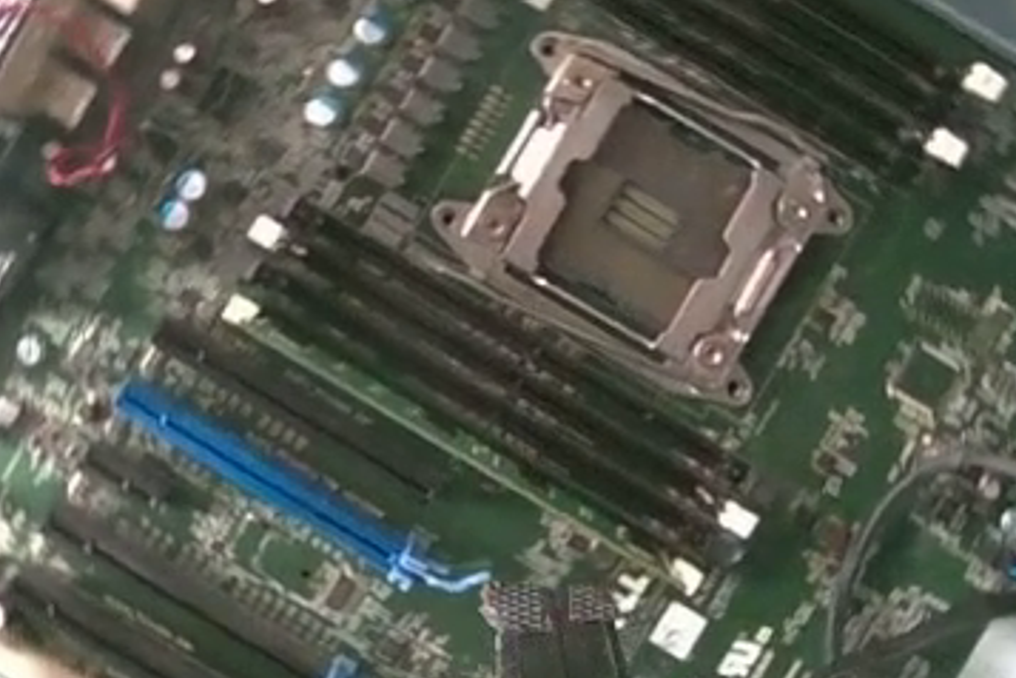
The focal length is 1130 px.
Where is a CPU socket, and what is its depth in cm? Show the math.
Location: (650, 209)
Endpoints: (516, 138), (778, 289)
Span in the image = sqrt((778 - 516)^2 + (289 - 138)^2) = 302 px
True span ≈ 8.4 cm
Distance = focal length * true span / span in the image = 1130 * 8.4 / 302 = 31.4 cm
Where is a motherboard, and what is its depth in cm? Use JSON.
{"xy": [553, 229], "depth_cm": 31.7}
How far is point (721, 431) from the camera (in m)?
0.318
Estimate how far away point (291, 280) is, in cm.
31.5
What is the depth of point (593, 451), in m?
0.316
